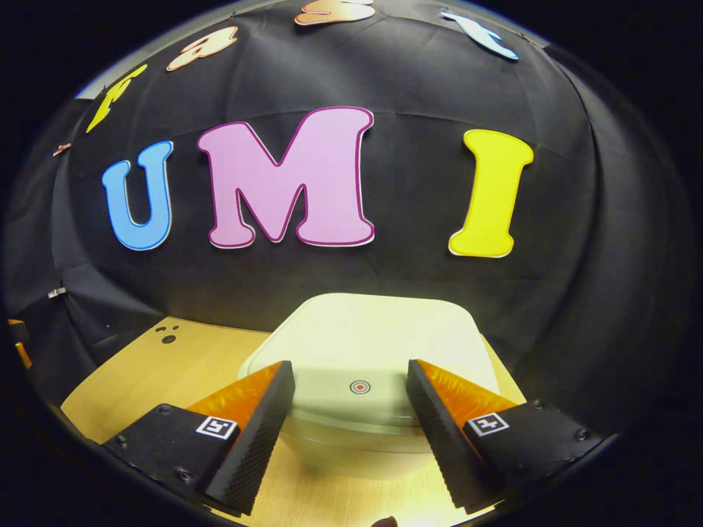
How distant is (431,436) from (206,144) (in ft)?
1.848

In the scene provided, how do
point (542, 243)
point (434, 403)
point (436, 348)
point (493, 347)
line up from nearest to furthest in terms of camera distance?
point (434, 403), point (436, 348), point (542, 243), point (493, 347)

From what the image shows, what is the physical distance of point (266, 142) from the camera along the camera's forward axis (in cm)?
35.6

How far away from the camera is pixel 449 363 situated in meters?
0.162

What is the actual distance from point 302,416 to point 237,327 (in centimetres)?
60.3

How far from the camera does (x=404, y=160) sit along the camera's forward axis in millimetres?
367

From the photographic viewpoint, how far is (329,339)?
201mm

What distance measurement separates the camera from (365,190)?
396 mm

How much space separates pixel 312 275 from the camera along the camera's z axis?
48.9 cm

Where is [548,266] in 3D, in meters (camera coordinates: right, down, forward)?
(0.499, 0.001, 0.438)

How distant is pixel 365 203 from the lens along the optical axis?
1.335 ft

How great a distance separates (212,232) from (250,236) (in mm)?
93

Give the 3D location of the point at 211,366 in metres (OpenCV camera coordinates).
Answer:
(-0.364, 0.301, 0.478)

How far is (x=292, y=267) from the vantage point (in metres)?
0.481

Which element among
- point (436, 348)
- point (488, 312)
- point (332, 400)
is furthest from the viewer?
point (488, 312)

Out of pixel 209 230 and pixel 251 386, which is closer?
pixel 251 386

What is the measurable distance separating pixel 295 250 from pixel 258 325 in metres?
0.306

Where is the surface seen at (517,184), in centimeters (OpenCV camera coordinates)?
(33.1, -18.3, 35.7)

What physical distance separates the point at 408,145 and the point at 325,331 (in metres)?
0.358

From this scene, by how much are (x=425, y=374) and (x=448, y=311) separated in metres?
0.150

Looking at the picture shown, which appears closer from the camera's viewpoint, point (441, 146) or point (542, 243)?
point (441, 146)

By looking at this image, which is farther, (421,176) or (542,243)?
(542,243)

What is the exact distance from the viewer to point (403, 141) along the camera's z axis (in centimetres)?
35.0
